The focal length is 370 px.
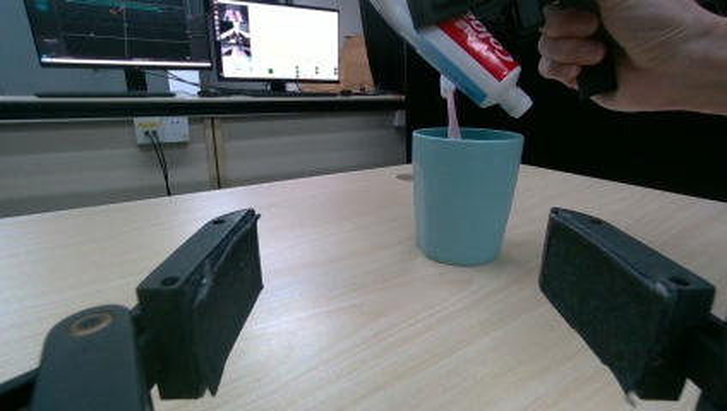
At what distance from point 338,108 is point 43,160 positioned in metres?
0.937

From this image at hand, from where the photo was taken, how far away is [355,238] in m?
0.349

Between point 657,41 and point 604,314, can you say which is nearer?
point 604,314

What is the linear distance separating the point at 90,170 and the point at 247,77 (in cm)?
78.6

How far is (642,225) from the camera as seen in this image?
15.55 inches

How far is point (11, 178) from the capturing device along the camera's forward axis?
110.3 cm

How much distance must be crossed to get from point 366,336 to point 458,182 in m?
0.128

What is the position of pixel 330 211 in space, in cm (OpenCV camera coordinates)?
(-3.8, 0.6, 42.5)

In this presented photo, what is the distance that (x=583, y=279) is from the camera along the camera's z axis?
0.079m

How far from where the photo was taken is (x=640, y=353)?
64mm

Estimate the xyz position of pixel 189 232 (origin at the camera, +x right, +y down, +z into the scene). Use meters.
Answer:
(-0.170, 0.025, 0.361)

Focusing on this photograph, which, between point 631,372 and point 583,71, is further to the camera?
point 583,71

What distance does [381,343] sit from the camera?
0.681 ft

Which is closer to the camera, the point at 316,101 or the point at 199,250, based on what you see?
the point at 199,250

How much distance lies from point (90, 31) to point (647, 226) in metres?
1.813

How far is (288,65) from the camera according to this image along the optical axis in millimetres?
1781

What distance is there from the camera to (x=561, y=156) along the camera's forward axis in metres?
1.325

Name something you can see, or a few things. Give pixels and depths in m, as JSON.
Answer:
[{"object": "cup", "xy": [463, 194], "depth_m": 0.274}]
